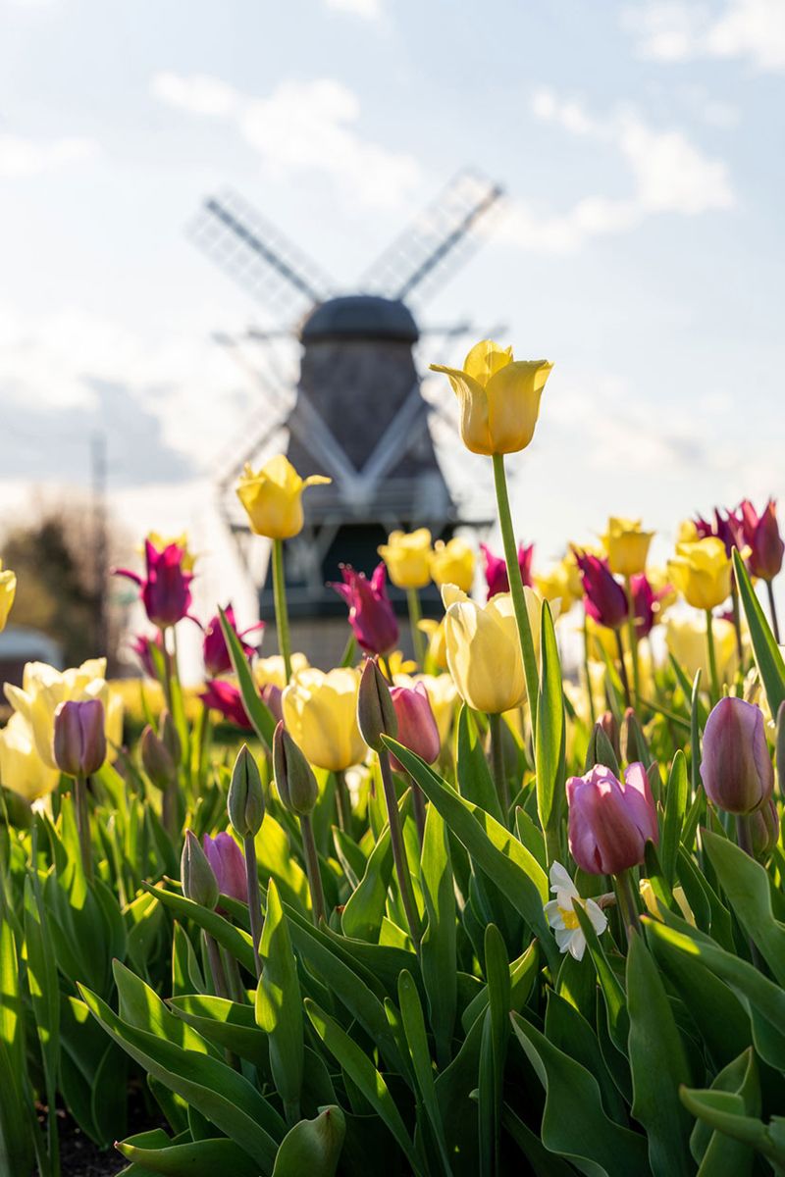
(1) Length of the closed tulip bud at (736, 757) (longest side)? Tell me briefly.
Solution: Best guess, 5.9 cm.
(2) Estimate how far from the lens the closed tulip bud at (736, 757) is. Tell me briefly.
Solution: About 93.3 cm.
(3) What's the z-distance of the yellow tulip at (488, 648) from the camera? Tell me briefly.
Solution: 111.8 cm from the camera.
